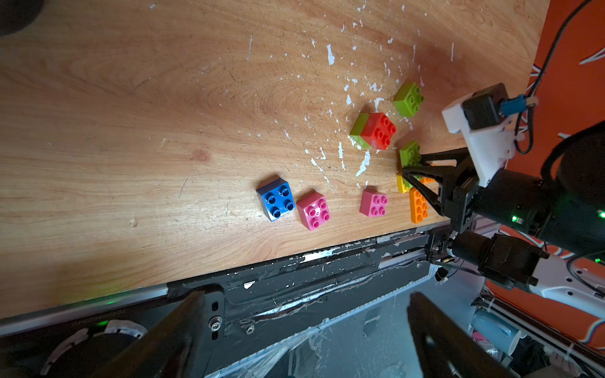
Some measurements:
- depth from camera for the pink brick at pixel (312, 206)
Reply in plain English.
- Roughly 24.7 centimetres from the viewpoint.
- width of the pink brick at pixel (312, 206)? Reply in plain English.
- That'd be about 3.6 centimetres.
- The blue brick at pixel (276, 197): how wide? Reply in plain English.
- Roughly 3.3 centimetres.
